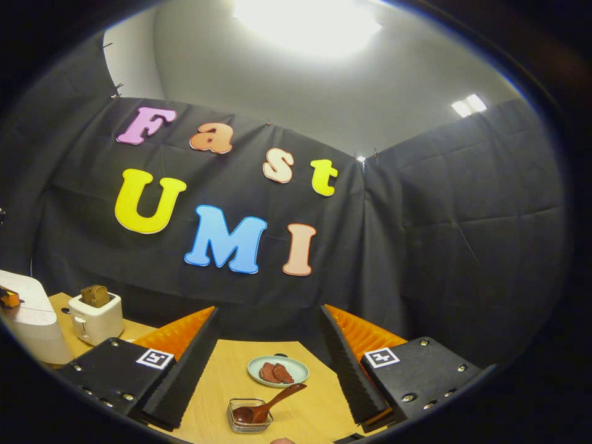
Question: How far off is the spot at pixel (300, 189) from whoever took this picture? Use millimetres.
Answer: about 1060 mm

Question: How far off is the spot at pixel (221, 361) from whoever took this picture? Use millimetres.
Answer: about 460 mm

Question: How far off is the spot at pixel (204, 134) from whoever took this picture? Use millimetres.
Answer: about 887 mm

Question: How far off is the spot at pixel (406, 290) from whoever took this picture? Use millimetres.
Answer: about 751 mm

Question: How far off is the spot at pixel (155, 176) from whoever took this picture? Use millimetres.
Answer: about 724 mm

